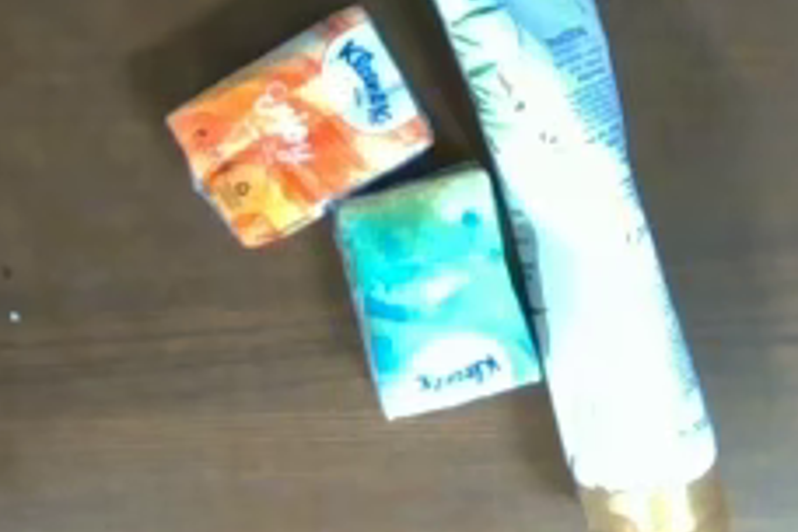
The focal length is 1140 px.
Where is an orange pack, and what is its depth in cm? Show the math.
Pixel: (302, 124)
Edges: (200, 192), (398, 73)
Apparent size = √((398 − 200)² + (192 − 73)²) = 231 px
Physical size ≈ 7.6 cm
Distance from the camera = focal length × physical size / apparent size = 1140 × 7.6 / 231 = 37.5 cm
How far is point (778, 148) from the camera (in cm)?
40.3
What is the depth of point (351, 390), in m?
0.400
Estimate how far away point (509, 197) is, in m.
0.361
